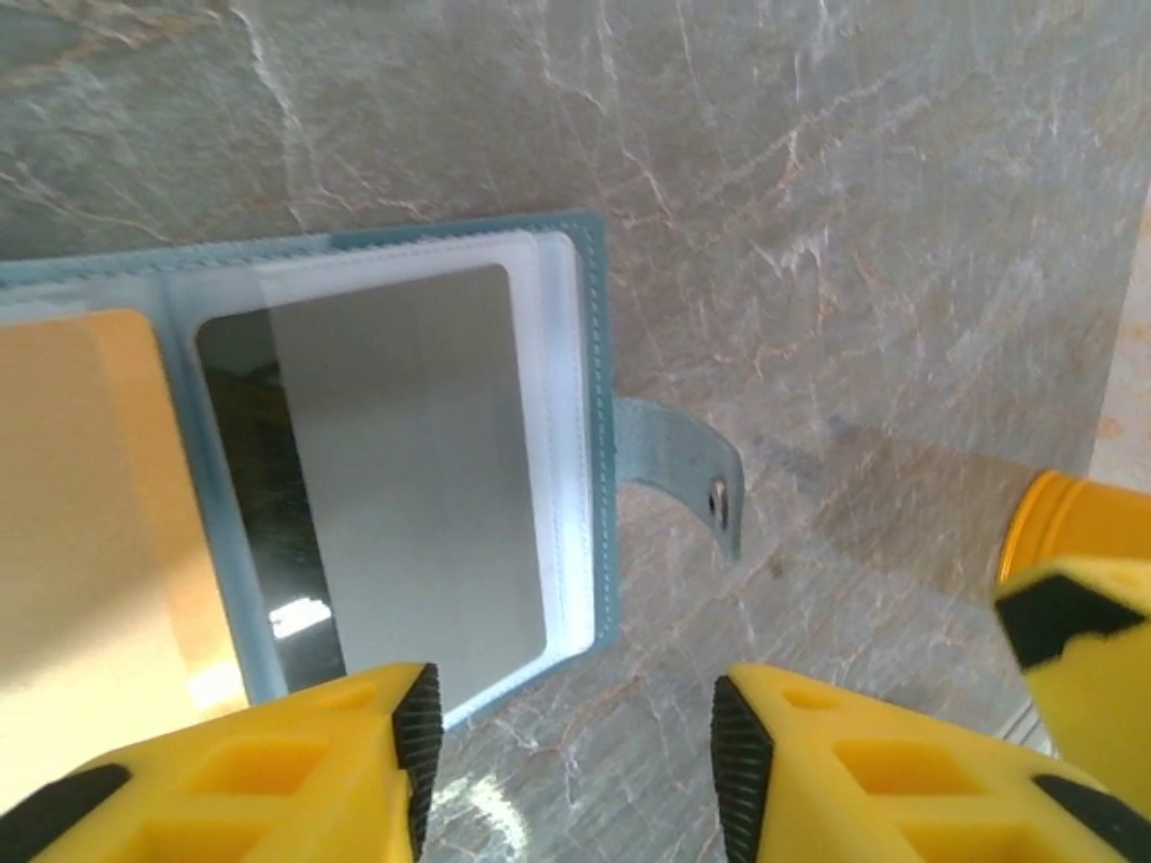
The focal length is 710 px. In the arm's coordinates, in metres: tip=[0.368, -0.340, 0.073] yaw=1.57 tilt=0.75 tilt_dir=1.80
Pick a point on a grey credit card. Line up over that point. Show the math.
Grey credit card: at (405, 486)
Going straight down, the gripper lands at: (400, 570)
Offset right in the picture ~ 0.003 m
Offset up in the picture ~ 0.015 m
Picture right, in the arm's axes = (cos(yaw), sin(yaw)) = (cos(1.57), sin(1.57)) = (0.001, 1.000)
Picture up, in the arm's axes = (-sin(yaw), cos(yaw)) = (-1.000, 0.001)
Move = offset right * picture right + offset up * picture up = 0.003 * (0.001, 1.000) + 0.015 * (-1.000, 0.001) = (-0.015, 0.003) m
Target = tip + move = (0.368, -0.340) + (-0.015, 0.003) = (0.353, -0.337) m
Distance to move = sqrt((-0.015)**2 + 0.003**2) = 0.015 m
Lined up already (within 0.02 m)? 0.015 < 0.02, so yes
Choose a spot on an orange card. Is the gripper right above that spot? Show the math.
Orange card: at (81, 522)
Going straight down, the gripper lands at: (400, 570)
Offset right in the picture ~ -0.045 m
Offset up in the picture ~ 0.023 m
Picture right, in the arm's axes = (cos(yaw), sin(yaw)) = (cos(1.57), sin(1.57)) = (0.001, 1.000)
Picture up, in the arm's axes = (-sin(yaw), cos(yaw)) = (-1.000, 0.001)
Move = offset right * picture right + offset up * picture up = -0.045 * (0.001, 1.000) + 0.023 * (-1.000, 0.001) = (-0.023, -0.045) m
Target = tip + move = (0.368, -0.340) + (-0.023, -0.045) = (0.345, -0.385) m
Distance to move = sqrt((-0.023)**2 + (-0.045)**2) = 0.051 m
Lined up (within 0.02 m)? 0.051 >= 0.02, so no
